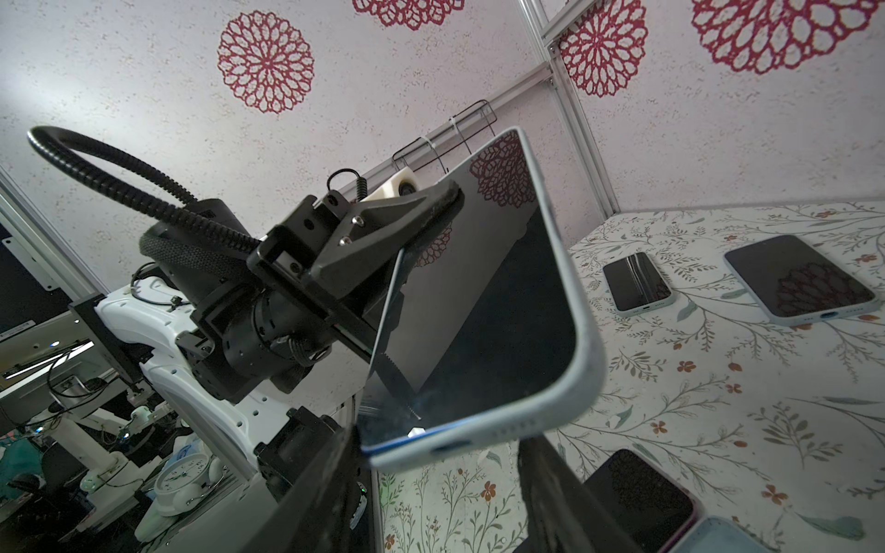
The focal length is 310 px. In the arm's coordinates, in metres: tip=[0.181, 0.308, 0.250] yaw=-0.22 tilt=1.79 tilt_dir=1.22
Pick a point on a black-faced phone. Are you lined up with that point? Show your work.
Black-faced phone: pixel (646, 503)
Going straight down, the gripper lands at: (436, 445)
Error right in the picture: about 0.065 m
Error up in the picture: about 0.123 m (measured parallel to the ground, though from here the point appears below the landing spot)
Picture right, in the arm's axes = (cos(yaw), sin(yaw)) = (cos(-0.22), sin(-0.22)) = (0.976, -0.218)
Picture up, in the arm's axes = (-sin(yaw), cos(yaw)) = (0.218, 0.976)
Move = error right * picture right + error up * picture up = 0.065 * (0.976, -0.218) + 0.123 * (0.218, 0.976) = (0.090, 0.106) m
Target = tip + move = (0.181, 0.308) + (0.090, 0.106) = (0.271, 0.414) m
Distance to move = sqrt(0.090^2 + 0.106^2) = 0.139 m
Lined up (within 0.02 m)? 0.139 >= 0.02, so no
